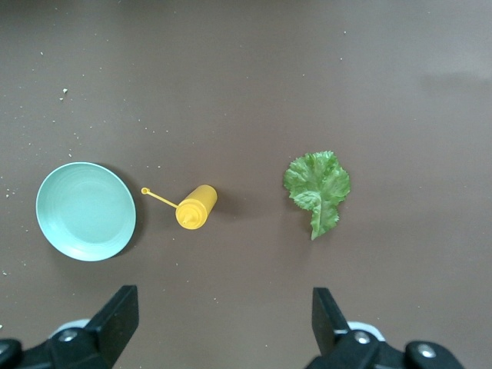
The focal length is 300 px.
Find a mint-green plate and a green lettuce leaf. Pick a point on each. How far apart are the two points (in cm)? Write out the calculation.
Mint-green plate: pixel (86, 214), depth: about 59.4 cm
Green lettuce leaf: pixel (317, 181), depth: about 56.5 cm
Gap in the image plane: about 46.1 cm
Depth gap = 59.4 - 56.5 = 2.9 cm
Straight-line distance = sqrt(gap in the image plane^2 + depth gap^2) = sqrt(46.1^2 + 2.9^2) = 46.2 cm
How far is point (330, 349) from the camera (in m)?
0.115
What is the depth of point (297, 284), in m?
0.608
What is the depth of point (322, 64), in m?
0.540
